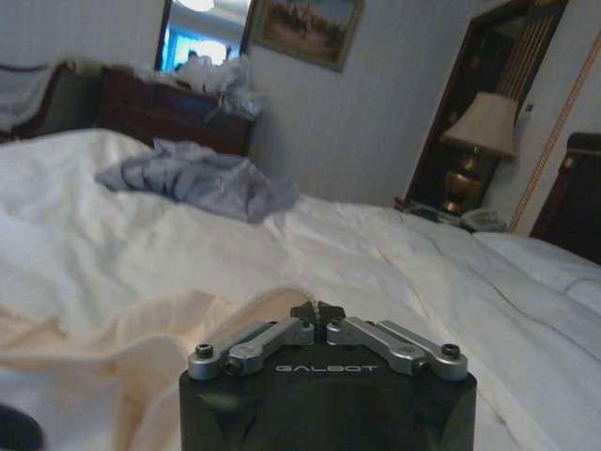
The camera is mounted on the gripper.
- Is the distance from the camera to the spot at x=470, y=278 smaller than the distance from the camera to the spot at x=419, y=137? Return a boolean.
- true
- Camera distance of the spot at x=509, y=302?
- Depth: 0.72 m.
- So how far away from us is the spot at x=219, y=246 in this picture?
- I'd say 0.71 m.
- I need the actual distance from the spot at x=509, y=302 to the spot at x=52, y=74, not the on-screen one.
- That's roughly 2.91 m.
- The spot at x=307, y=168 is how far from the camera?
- Roughly 3.50 m from the viewpoint.
